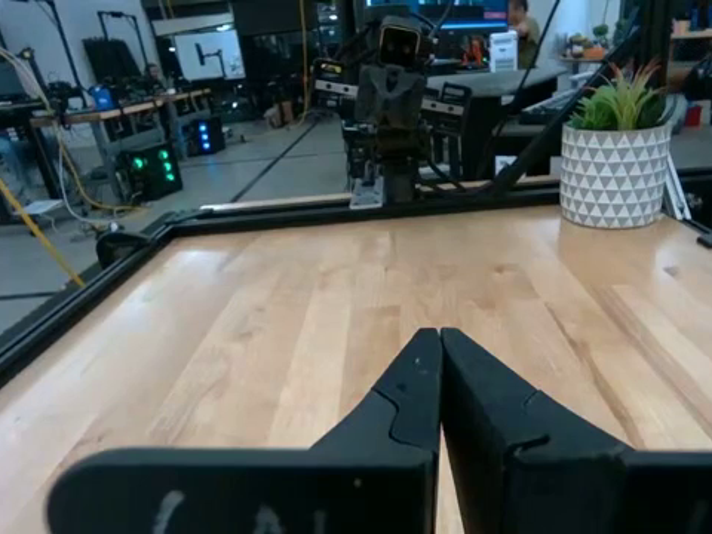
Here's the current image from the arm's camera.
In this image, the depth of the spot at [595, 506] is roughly 3.7cm.
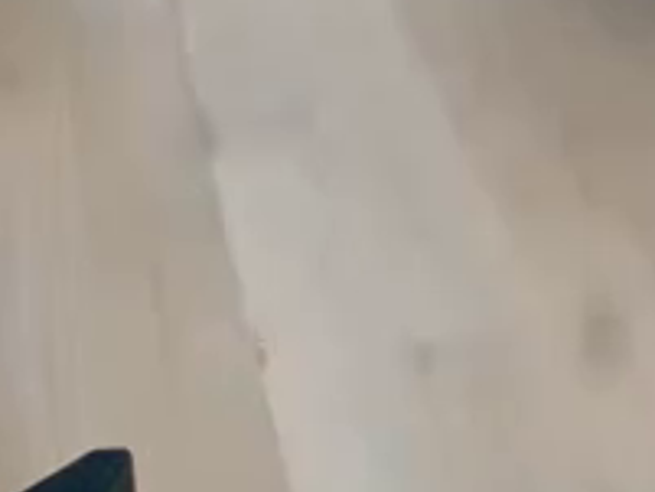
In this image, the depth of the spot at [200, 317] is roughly 33.2cm.
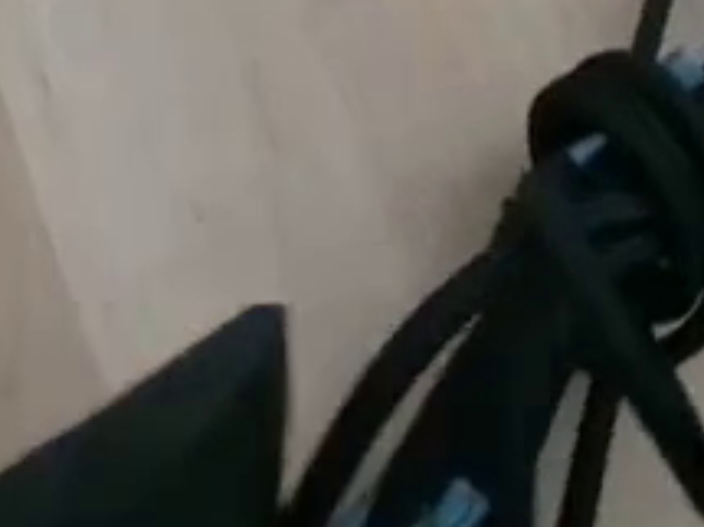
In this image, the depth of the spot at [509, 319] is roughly 11.0cm.
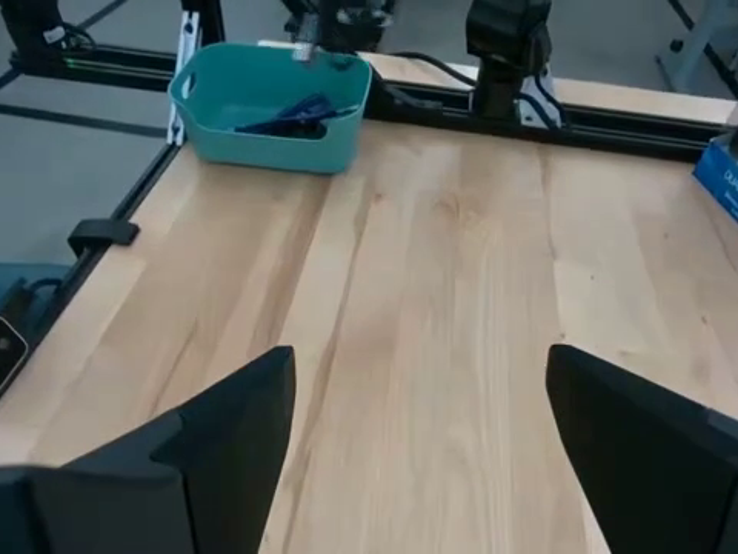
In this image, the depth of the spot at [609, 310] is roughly 43.2cm.
